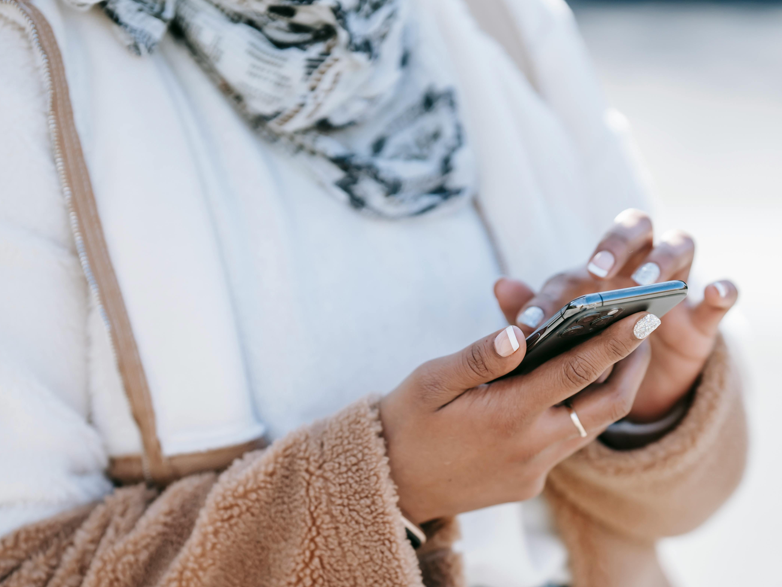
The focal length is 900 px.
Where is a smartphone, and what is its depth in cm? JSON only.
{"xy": [594, 318], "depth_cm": 58.1}
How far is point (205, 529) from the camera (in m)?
0.650
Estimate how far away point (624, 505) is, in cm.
86.1
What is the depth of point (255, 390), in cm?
72.6
